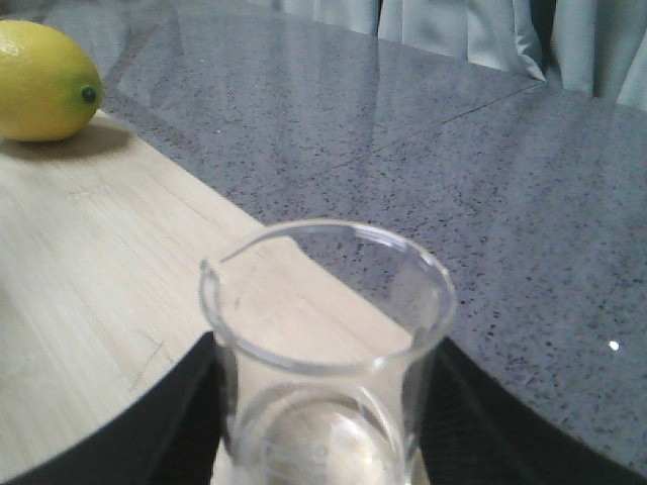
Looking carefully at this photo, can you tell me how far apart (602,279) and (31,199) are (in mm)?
264

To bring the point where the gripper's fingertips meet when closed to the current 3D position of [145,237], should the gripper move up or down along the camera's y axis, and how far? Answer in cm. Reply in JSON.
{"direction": "up", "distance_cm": 2.9}

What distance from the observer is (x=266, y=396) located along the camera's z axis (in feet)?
0.316

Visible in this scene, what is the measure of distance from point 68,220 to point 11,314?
57 millimetres

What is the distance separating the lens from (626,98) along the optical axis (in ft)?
1.309

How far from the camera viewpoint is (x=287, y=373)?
0.088 metres

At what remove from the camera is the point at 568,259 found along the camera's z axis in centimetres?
23.4

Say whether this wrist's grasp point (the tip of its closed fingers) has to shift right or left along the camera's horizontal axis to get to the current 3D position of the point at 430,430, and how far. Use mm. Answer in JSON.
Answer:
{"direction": "right", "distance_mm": 21}

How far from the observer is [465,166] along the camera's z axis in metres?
0.308

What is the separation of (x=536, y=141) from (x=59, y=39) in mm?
293

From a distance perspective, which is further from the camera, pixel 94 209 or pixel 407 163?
pixel 407 163

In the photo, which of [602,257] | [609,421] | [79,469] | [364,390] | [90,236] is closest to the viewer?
[79,469]

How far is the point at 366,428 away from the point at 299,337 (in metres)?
0.031

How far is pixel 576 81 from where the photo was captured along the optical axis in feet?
1.356

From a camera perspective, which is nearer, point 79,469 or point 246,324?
point 79,469

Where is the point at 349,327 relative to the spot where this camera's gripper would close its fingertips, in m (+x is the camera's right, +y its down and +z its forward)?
(0.005, -0.007, 0.011)

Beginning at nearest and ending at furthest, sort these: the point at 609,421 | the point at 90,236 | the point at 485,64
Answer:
the point at 609,421, the point at 90,236, the point at 485,64

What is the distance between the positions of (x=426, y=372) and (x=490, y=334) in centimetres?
10.2

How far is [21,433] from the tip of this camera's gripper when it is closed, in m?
0.091

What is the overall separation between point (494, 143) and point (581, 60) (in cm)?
14.0

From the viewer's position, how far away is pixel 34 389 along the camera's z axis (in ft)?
0.493

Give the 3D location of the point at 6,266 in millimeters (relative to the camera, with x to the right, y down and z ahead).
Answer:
(-126, 13, 196)

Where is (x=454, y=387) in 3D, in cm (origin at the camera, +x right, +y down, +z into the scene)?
(2.3, 2.8, 8.8)

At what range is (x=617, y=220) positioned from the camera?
26.0 centimetres

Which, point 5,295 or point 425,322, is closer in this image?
point 425,322

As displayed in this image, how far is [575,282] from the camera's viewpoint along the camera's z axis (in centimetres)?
22.0

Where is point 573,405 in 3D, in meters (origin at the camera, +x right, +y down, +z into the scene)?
(0.083, 0.059, 0.168)
